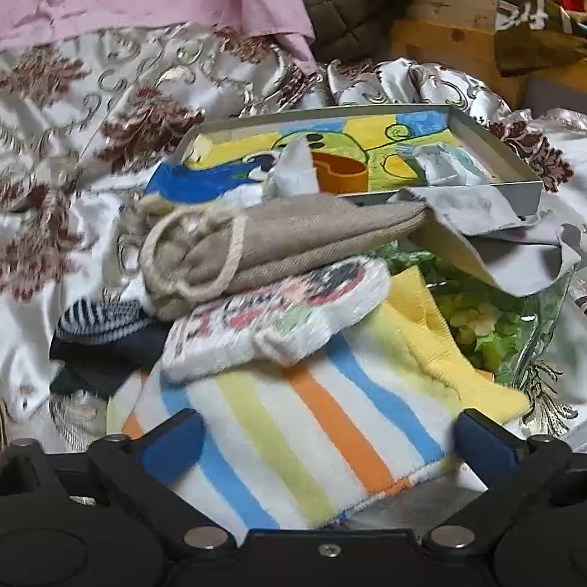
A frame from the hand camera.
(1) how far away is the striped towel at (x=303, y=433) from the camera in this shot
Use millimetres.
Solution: ~148 millimetres
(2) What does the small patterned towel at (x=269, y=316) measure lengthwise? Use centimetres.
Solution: ~9.7 centimetres
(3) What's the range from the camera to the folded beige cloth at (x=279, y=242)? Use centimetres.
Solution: ~18.4 centimetres
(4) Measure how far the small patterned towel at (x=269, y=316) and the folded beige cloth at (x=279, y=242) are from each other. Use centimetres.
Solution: ~4.2 centimetres
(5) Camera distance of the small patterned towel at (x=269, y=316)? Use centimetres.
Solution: ~15.8 centimetres
